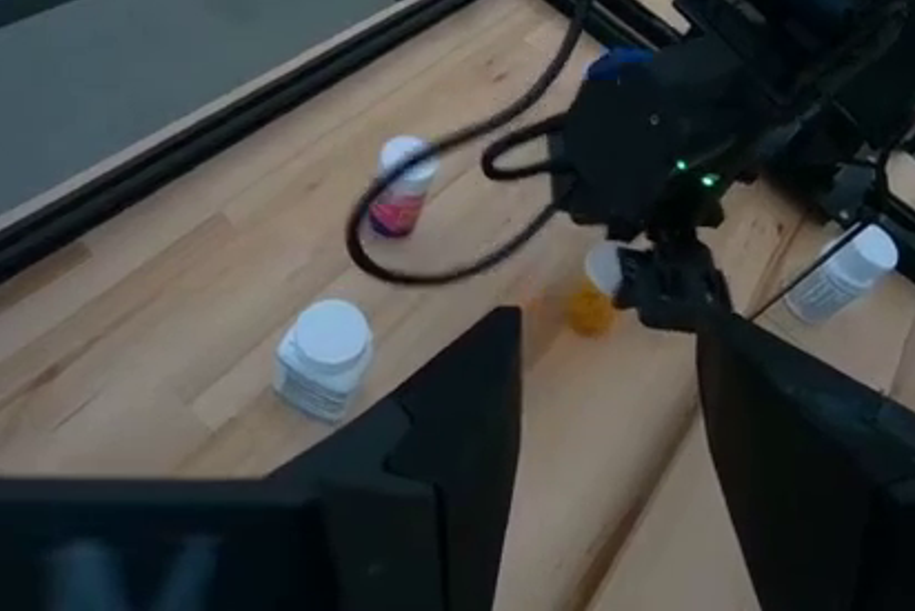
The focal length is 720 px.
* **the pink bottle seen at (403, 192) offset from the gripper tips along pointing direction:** 37 centimeters
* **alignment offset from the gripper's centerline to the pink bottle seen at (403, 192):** left by 11 centimeters, then down by 9 centimeters
